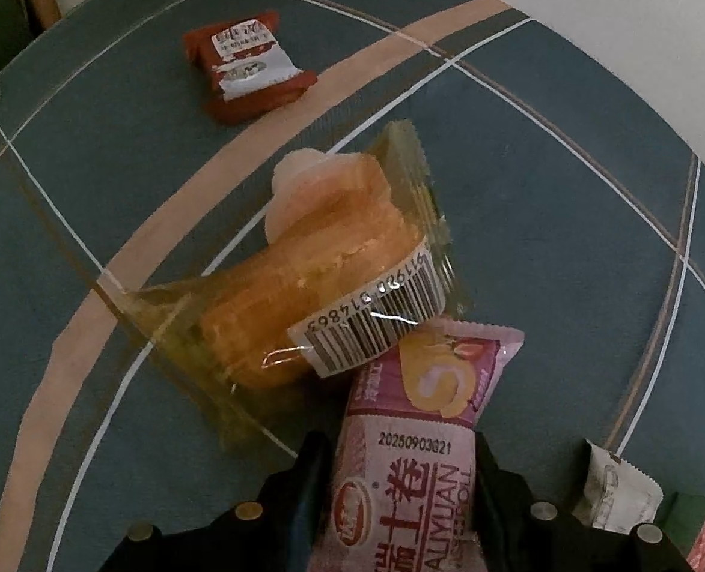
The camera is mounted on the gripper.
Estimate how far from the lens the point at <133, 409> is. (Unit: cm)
12.5
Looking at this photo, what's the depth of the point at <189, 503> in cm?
11.5
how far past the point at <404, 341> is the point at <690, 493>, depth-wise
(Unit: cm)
2.5
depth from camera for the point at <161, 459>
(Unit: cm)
11.9
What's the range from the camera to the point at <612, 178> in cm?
18.3
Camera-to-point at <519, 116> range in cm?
19.0
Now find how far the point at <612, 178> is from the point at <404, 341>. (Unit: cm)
19.0
